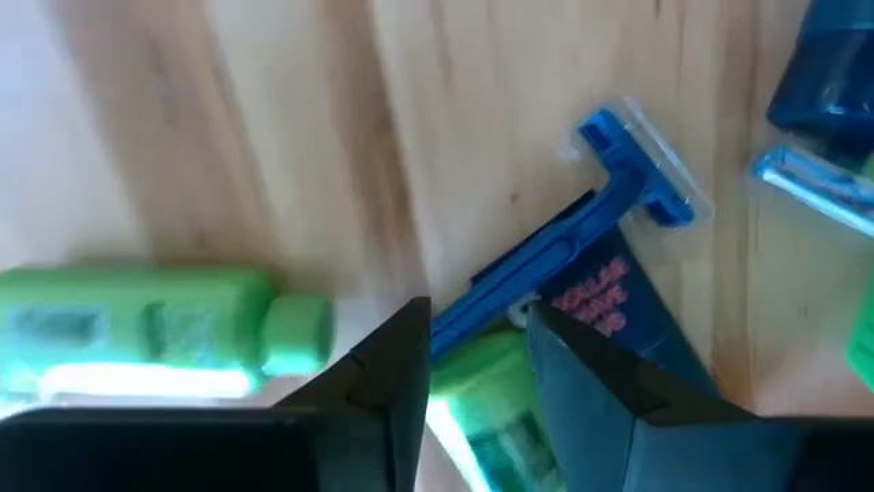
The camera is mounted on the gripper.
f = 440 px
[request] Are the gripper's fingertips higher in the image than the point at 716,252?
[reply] No.
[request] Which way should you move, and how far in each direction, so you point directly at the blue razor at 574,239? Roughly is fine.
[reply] You'd go 3 centimetres to the right and 2 centimetres up.
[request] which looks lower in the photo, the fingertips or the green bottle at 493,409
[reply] The green bottle at 493,409 is lower in the photo.
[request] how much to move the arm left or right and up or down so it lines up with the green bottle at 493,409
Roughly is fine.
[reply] Just 1 centimetre to the right and 4 centimetres down.
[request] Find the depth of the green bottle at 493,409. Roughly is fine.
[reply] Around 13 centimetres.
